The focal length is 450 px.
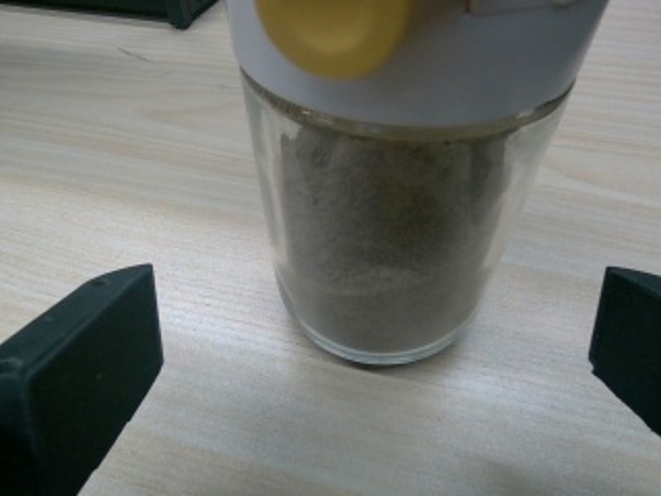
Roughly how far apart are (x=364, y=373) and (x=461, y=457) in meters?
0.034

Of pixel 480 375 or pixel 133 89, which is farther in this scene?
pixel 133 89

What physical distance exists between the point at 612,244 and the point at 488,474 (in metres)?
0.100

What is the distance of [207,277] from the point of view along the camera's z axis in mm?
155

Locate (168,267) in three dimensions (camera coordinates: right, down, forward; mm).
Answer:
(-57, 7, 159)

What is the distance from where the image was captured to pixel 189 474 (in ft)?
0.369

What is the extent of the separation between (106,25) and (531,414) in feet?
1.113

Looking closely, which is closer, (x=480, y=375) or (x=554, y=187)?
(x=480, y=375)

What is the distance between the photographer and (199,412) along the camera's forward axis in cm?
12.3

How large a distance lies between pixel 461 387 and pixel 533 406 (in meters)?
0.020

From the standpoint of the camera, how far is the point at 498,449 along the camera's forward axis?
115mm

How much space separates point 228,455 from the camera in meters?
0.115

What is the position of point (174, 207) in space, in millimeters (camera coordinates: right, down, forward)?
(-62, -16, 179)

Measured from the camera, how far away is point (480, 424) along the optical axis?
12.0 cm

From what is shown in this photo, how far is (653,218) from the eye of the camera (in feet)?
0.562

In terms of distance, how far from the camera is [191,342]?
0.138m

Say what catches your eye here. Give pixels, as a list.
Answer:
- jar (391, 236)

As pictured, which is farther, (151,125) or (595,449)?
(151,125)
